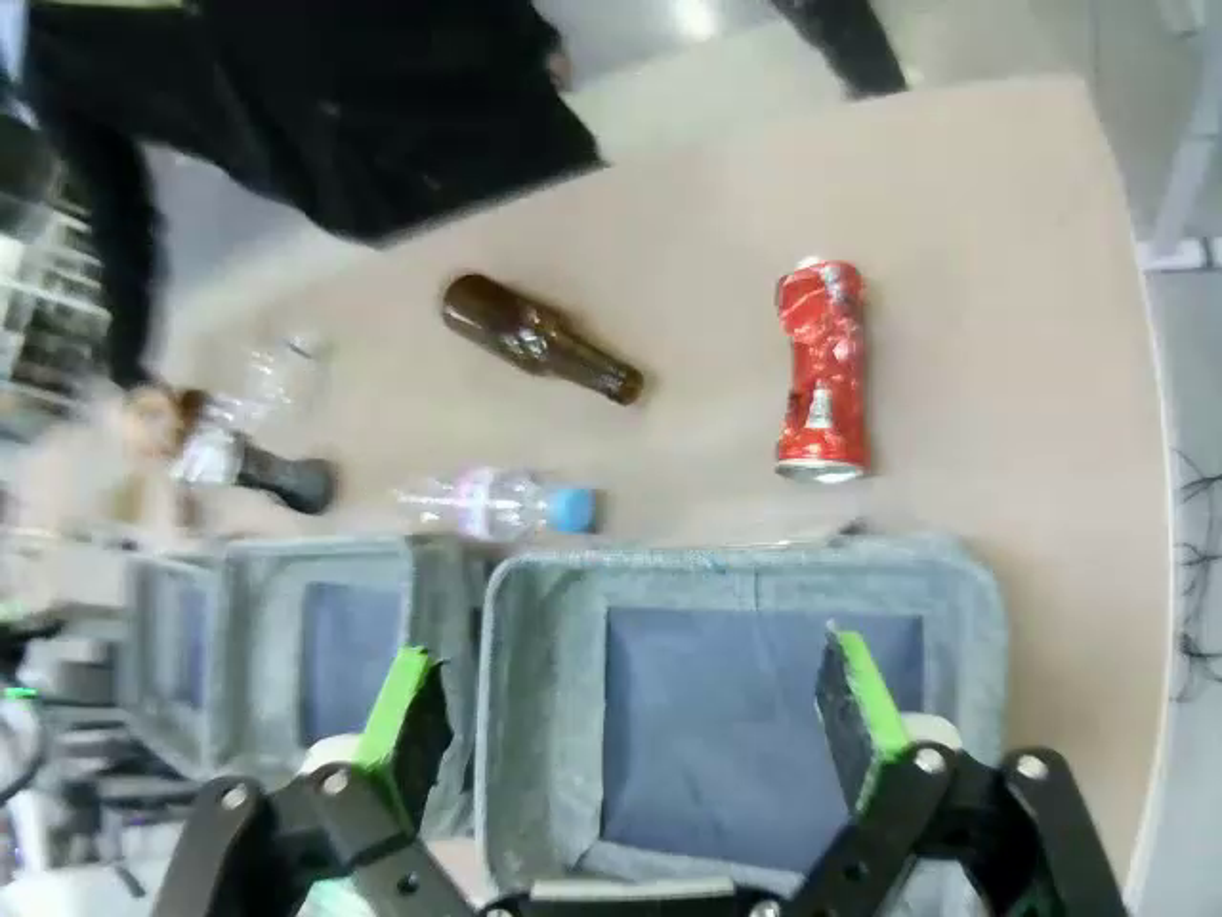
### How far back from the lens is the blue cap?
It's roughly 451 millimetres from the lens.

### Give the true size of the red can along its longest axis.
129 millimetres or so.

### How far does the camera sit from the red can?
Its depth is about 357 millimetres.

